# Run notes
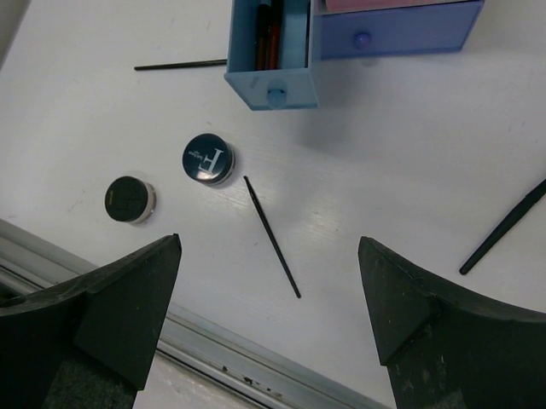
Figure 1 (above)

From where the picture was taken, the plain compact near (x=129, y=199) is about 43.8 cm away.
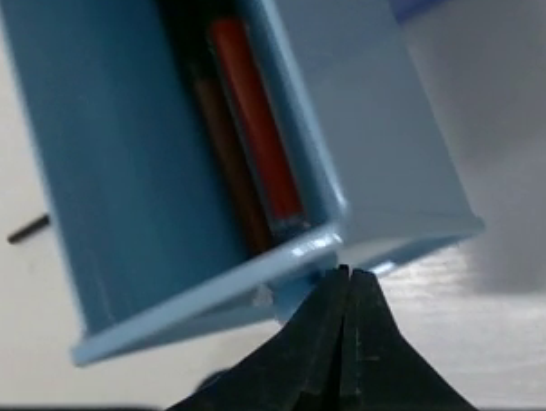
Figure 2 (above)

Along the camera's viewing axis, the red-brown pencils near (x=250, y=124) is 20.7 cm out.
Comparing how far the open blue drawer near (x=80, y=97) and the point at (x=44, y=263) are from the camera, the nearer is the open blue drawer near (x=80, y=97).
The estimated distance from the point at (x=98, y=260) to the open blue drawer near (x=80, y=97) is 4.3 cm.
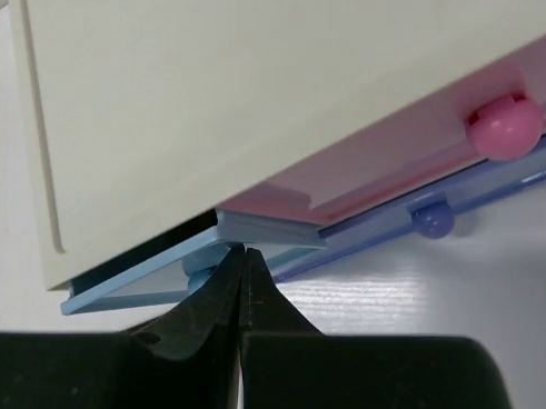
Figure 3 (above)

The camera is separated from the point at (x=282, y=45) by 11.4 cm.
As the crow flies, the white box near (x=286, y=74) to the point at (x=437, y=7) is 3.8 cm.
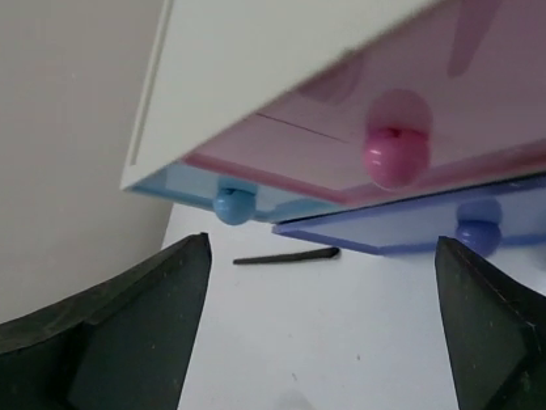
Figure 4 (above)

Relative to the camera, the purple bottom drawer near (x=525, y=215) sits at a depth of 17.9 cm.
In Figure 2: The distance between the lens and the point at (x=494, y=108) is 26.0 cm.
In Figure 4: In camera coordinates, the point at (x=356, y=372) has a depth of 31.9 cm.
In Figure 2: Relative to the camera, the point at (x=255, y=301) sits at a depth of 15.6 cm.
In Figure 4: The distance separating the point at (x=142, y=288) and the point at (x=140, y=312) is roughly 0.5 cm.
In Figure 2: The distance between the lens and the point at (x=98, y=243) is 17.3 cm.
